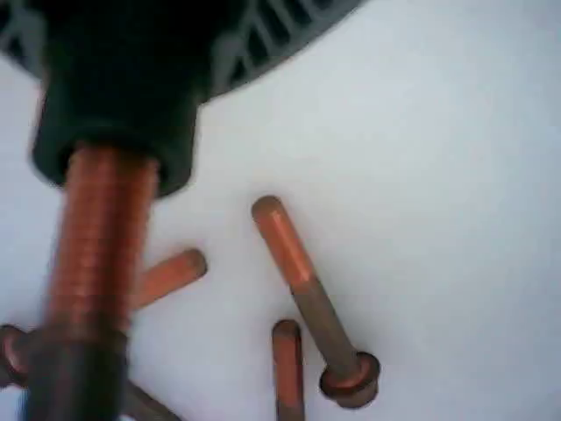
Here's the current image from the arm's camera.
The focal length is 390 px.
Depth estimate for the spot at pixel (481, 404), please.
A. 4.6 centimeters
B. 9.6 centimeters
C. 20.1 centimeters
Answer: C.
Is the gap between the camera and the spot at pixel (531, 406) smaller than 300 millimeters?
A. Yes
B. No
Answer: A.
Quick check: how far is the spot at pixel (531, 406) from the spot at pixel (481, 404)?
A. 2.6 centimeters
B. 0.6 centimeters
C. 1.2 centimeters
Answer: A.
